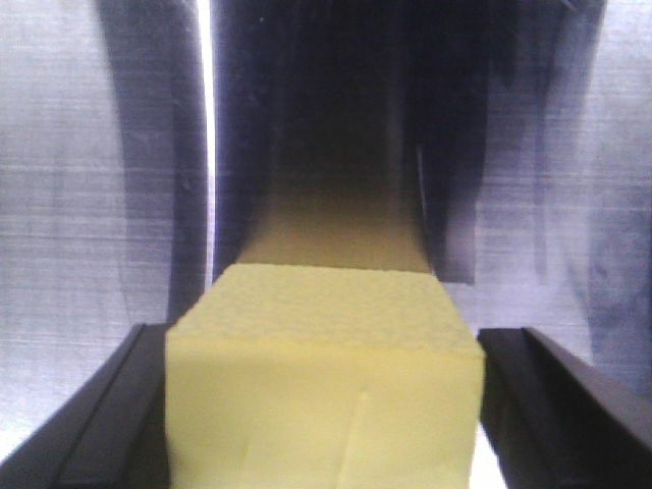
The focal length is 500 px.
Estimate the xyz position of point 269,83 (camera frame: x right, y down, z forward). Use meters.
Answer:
(-0.016, -0.041, 0.144)

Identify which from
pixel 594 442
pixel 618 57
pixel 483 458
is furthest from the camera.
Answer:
pixel 483 458

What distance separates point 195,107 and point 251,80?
0.059 feet

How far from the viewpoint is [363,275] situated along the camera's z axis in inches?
5.51

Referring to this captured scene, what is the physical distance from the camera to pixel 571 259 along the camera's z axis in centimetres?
14.8

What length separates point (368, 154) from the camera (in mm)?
146

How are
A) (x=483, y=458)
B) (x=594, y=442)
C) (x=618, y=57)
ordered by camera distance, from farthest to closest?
(x=483, y=458)
(x=618, y=57)
(x=594, y=442)

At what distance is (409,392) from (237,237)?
0.282ft

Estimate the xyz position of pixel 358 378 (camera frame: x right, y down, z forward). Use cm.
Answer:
(0.5, 2.4, 8.0)

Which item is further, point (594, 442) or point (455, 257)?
point (455, 257)

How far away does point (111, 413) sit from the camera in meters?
0.08

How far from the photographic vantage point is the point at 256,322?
0.293ft

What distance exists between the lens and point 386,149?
0.476ft

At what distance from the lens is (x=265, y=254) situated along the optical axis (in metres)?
0.15

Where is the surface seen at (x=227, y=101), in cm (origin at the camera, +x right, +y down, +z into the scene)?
(-2.8, -3.7, 14.5)

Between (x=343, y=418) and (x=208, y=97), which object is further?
(x=208, y=97)

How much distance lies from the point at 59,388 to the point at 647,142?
194 mm

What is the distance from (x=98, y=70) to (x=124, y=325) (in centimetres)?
7.8

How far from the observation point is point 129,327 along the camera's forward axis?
161 mm

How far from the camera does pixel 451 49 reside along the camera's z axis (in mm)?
139

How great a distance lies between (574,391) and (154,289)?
120 mm

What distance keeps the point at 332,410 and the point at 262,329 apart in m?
0.02
